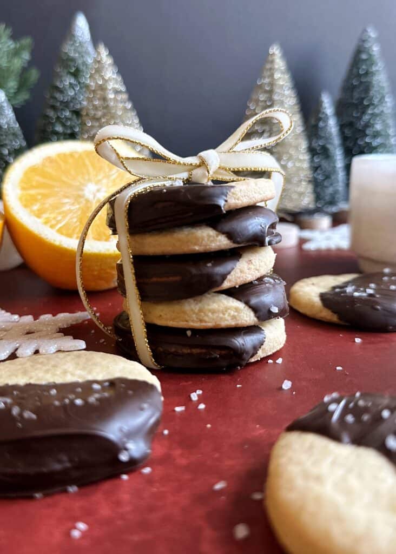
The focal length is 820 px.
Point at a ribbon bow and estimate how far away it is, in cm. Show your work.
Pixel: (171, 176)
Edge pixels: (80, 295), (273, 109)
Apparent size = sqrt((273 - 80)**2 + (295 - 109)**2) = 268 px
Actual size ~ 10.5 cm
Distance from the camera = focal length * actual size / apparent size = 820 * 10.5 / 268 = 32.1 cm
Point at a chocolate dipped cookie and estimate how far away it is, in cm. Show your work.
Pixel: (205, 345)
Edge pixels: (119, 343), (283, 343)
Apparent size = 283 - 119 = 164 px
Actual size ~ 6.2 cm
Distance from the camera = focal length * actual size / apparent size = 820 * 6.2 / 164 = 31.0 cm
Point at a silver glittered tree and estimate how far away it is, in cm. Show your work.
Pixel: (296, 140)
Edge pixels: (270, 47), (301, 210)
Apparent size = sqrt((301 - 270)**2 + (210 - 47)**2) = 166 px
Actual size ~ 10.9 cm
Distance from the camera = focal length * actual size / apparent size = 820 * 10.9 / 166 = 53.8 cm
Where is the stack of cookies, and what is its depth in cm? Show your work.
Pixel: (205, 275)
Edge pixels: (197, 184), (213, 370)
Apparent size = sqrt((213 - 197)**2 + (370 - 184)**2) = 187 px
Actual size ~ 6.9 cm
Distance from the camera = focal length * actual size / apparent size = 820 * 6.9 / 187 = 30.3 cm
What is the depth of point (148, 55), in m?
0.563
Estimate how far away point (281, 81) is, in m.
0.536
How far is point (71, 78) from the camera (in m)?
0.493
